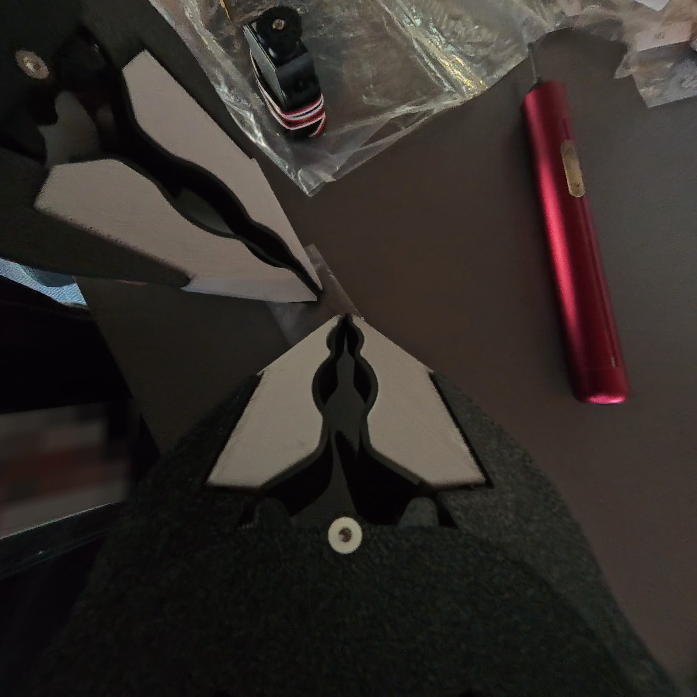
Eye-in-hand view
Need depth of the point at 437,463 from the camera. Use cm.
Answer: 6.8
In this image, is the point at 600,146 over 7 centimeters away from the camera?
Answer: Yes.
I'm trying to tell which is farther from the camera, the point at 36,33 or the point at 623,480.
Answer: point at 623,480
